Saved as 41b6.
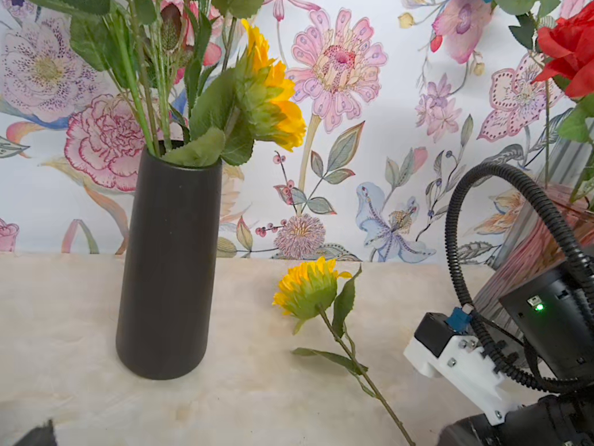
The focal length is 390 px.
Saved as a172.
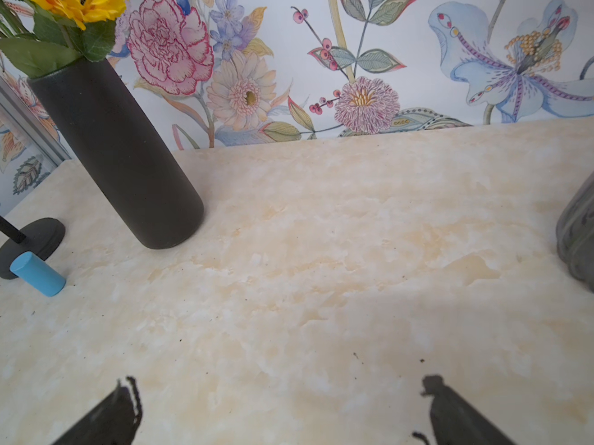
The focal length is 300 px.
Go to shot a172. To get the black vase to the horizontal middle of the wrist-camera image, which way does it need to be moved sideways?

Right

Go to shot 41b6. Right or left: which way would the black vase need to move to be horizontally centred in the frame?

Right

